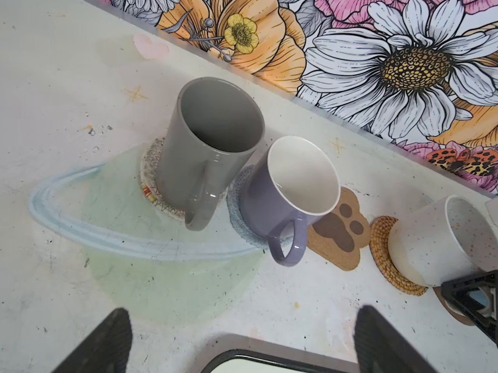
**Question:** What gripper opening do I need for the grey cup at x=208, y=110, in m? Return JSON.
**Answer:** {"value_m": 0.068}

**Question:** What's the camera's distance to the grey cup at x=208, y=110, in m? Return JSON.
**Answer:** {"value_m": 0.289}

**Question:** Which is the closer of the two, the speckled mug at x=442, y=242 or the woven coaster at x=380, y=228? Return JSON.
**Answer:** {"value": "speckled mug"}

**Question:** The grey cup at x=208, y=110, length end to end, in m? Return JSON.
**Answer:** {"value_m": 0.130}

